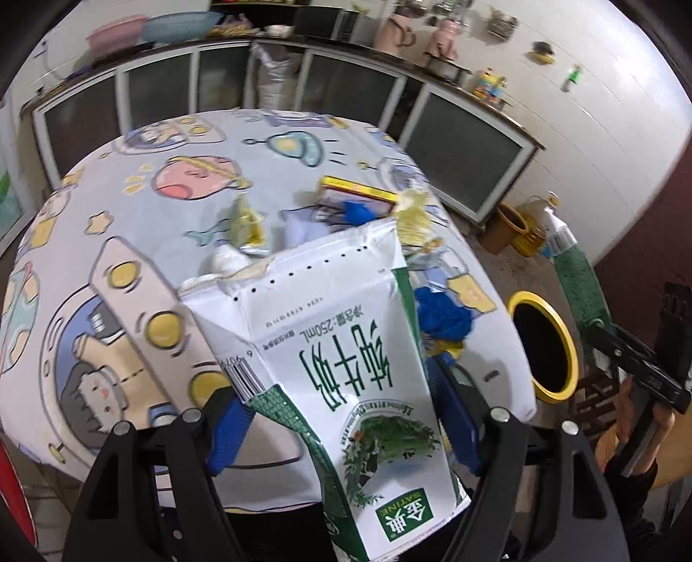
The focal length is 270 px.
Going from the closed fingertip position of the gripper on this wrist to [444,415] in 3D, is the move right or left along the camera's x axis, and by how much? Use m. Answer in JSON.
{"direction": "right", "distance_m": 0.036}

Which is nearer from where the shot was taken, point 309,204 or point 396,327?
point 396,327

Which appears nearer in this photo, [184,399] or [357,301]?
[357,301]

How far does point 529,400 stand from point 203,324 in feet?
1.364

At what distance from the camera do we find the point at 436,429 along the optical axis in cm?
8.9

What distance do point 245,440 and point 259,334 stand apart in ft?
0.579

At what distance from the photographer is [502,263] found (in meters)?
1.435

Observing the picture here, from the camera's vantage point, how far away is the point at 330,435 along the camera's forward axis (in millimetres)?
81

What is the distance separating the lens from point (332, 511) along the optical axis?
3.38 inches

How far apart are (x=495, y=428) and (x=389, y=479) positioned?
4.8cm

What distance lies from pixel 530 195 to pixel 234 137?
1938mm

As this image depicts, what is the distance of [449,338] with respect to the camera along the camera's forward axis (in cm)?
28.1

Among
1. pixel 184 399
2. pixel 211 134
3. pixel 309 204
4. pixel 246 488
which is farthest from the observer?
pixel 211 134

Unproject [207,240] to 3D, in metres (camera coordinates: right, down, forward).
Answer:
(-0.179, -0.070, 0.305)

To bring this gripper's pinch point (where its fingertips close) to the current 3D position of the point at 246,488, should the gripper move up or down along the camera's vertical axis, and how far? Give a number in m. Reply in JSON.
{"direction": "down", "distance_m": 0.133}

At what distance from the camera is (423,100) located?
1.019m

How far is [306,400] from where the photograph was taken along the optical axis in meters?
0.080

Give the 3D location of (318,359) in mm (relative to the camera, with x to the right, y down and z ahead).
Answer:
(-9, 20, 80)

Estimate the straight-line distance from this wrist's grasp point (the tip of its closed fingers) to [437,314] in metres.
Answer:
0.183

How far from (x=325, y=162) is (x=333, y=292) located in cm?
48.7

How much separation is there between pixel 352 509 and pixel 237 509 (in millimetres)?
165

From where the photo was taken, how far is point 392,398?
0.087 meters

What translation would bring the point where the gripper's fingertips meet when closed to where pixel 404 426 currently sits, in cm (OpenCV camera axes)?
(2.2, 1.4, -4.2)

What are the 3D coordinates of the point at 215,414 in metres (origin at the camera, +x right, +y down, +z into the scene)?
(-0.042, 0.038, 0.072)

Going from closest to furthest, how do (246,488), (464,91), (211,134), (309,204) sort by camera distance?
(246,488)
(309,204)
(211,134)
(464,91)

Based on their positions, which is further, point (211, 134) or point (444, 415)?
point (211, 134)

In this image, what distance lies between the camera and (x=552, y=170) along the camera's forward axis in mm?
1289
